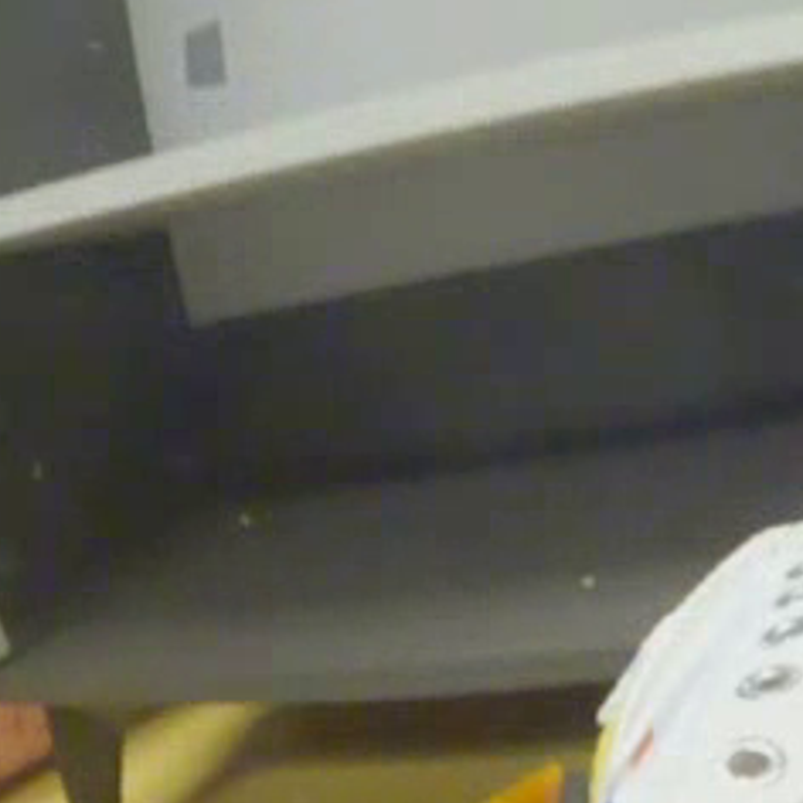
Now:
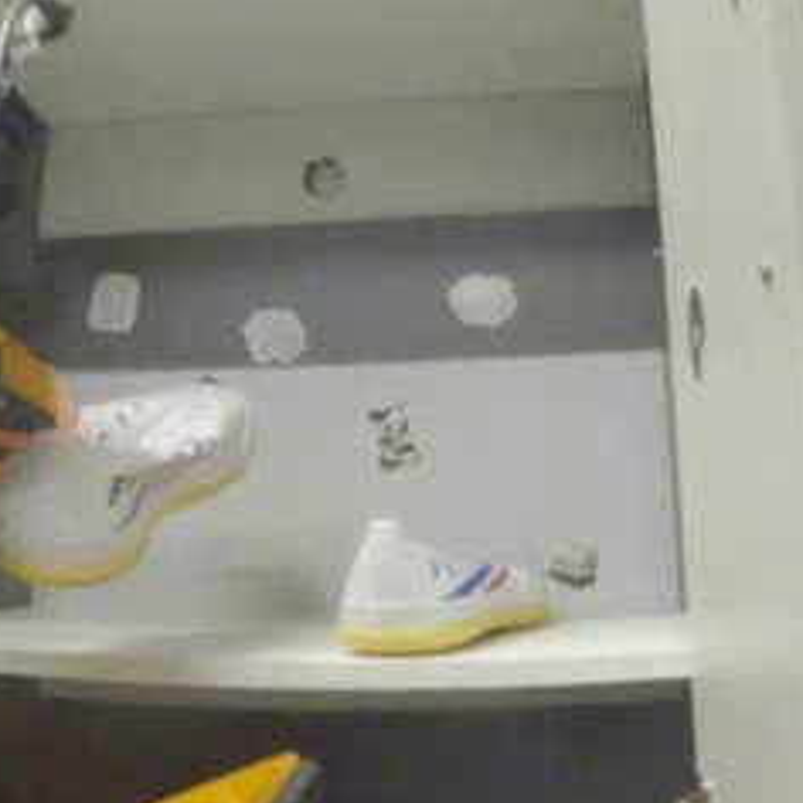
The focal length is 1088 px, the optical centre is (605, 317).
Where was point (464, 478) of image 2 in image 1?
out of view
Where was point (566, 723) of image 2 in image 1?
out of view
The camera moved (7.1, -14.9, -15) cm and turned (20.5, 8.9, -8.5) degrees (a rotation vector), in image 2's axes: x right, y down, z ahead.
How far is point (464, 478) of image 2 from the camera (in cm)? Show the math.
Same point in image 1: out of view, so can't triangulate
Estimated depth ≈ 79.4 cm
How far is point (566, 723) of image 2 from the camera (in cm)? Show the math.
Same point in image 1: out of view, so can't triangulate
Estimated depth ≈ 72.9 cm
